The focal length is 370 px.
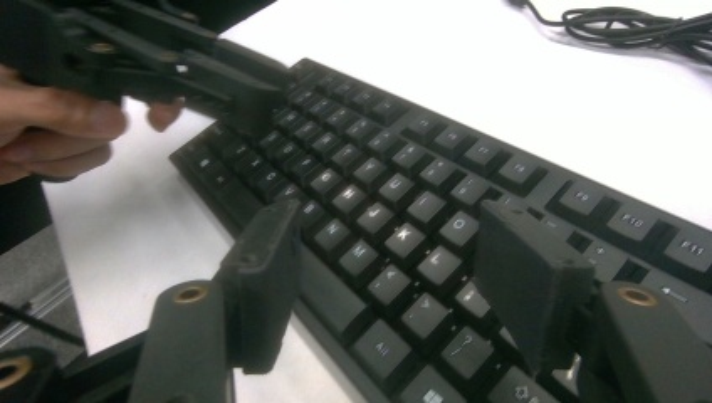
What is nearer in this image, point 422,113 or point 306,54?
point 422,113

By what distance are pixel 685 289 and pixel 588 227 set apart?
0.04 meters

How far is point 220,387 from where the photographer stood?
47mm

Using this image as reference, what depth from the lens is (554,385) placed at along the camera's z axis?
0.11 metres

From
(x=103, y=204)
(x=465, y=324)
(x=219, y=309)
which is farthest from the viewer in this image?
(x=103, y=204)

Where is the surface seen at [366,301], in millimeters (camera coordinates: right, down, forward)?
(5, 41, 150)

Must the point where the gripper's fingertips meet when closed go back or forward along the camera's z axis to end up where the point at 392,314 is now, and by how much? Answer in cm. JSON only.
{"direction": "forward", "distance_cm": 2.9}

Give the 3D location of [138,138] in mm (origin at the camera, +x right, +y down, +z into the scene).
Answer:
(-181, -53, 304)

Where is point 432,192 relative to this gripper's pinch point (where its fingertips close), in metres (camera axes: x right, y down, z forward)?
(0.028, -0.011, 0.061)

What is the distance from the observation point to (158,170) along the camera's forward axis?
26.9 cm

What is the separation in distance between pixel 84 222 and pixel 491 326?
268mm

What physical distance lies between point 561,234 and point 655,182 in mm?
70

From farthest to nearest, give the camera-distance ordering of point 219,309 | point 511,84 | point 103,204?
point 103,204, point 511,84, point 219,309

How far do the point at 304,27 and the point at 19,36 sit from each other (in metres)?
0.26

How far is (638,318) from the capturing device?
5.8 cm

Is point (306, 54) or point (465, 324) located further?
point (306, 54)

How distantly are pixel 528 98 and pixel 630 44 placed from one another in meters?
0.07

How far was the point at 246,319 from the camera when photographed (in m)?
0.07

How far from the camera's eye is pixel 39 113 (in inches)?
6.55

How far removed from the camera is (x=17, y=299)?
43.47 inches

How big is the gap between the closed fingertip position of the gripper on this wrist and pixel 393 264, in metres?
0.05

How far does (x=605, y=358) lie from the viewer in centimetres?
6.2

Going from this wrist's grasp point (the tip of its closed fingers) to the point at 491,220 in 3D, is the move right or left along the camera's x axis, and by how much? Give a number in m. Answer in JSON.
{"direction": "right", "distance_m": 0.025}

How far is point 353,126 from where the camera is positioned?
0.21 meters

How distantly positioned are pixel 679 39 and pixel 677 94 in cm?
3.9

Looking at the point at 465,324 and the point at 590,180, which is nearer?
the point at 465,324

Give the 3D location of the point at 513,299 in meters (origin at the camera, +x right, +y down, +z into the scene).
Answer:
(0.036, 0.022, 0.083)
